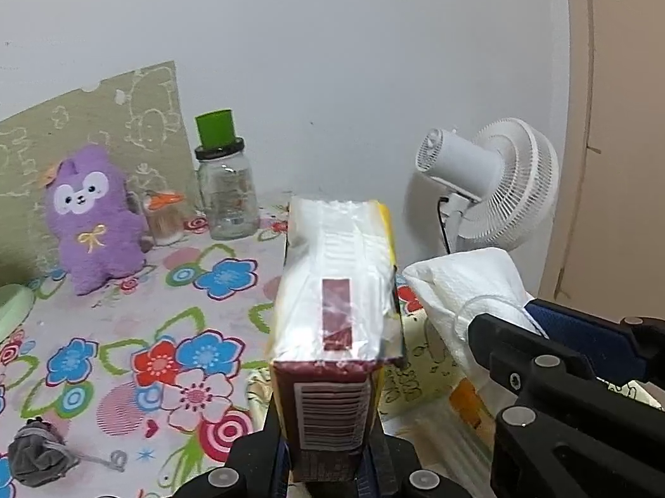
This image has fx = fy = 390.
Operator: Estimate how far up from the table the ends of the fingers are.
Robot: I'd estimate 149 mm.
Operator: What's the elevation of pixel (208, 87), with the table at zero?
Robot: Its height is 221 mm.
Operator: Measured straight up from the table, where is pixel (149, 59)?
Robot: Its height is 295 mm.
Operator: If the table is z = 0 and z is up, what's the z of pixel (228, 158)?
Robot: Its height is 121 mm.
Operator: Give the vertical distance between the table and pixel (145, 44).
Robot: Its height is 324 mm.
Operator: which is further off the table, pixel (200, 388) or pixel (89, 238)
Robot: It's pixel (89, 238).
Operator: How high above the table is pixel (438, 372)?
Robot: It's 48 mm up.
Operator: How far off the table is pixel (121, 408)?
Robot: Its height is 0 mm.
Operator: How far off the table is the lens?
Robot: The camera is at 255 mm.
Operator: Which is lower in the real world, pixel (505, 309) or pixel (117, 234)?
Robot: It's pixel (117, 234).
